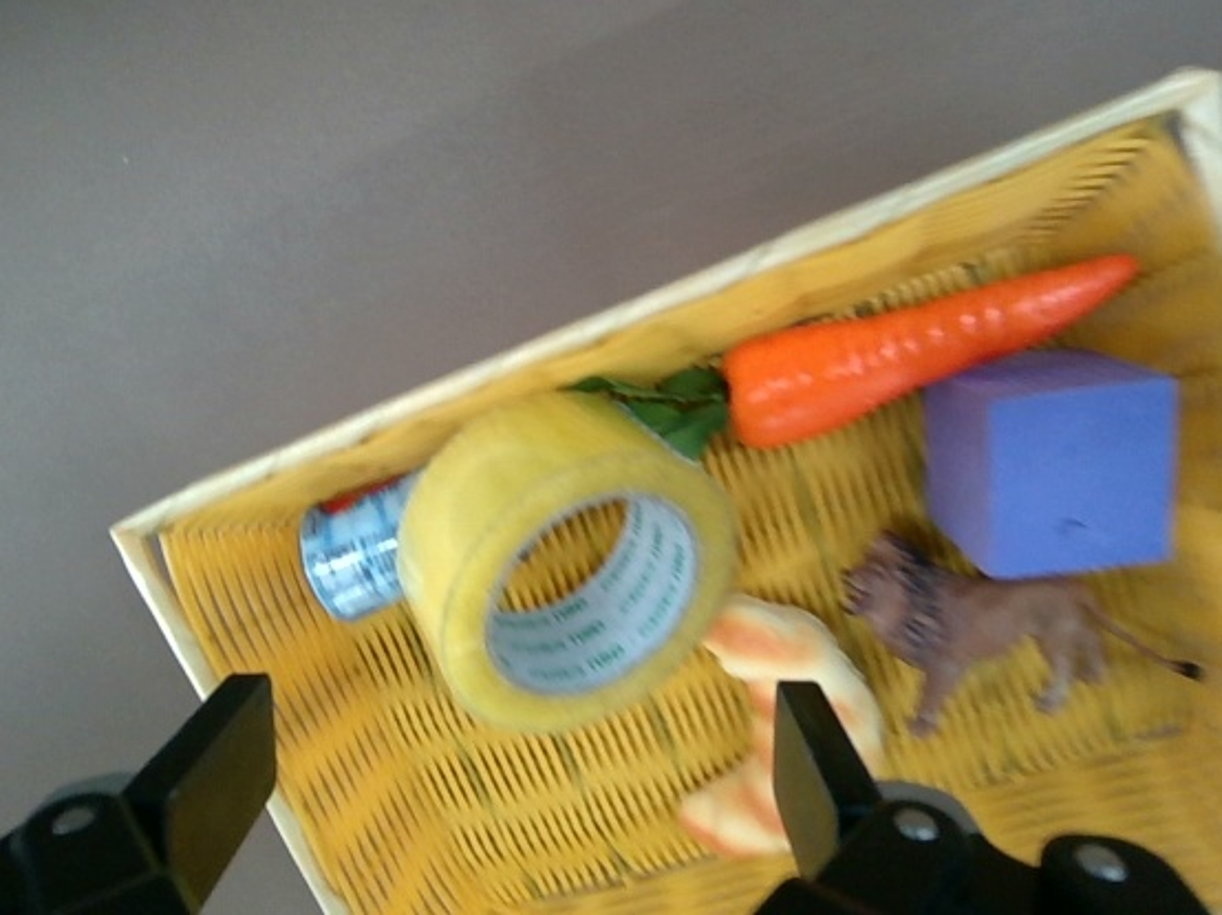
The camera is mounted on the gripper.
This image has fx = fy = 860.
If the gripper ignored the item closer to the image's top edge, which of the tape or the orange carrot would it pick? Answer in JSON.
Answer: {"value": "the tape"}
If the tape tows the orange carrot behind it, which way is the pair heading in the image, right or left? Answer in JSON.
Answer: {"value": "left"}
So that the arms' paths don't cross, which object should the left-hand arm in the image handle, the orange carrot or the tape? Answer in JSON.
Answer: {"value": "the tape"}
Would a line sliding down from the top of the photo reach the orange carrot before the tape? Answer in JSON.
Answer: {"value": "yes"}
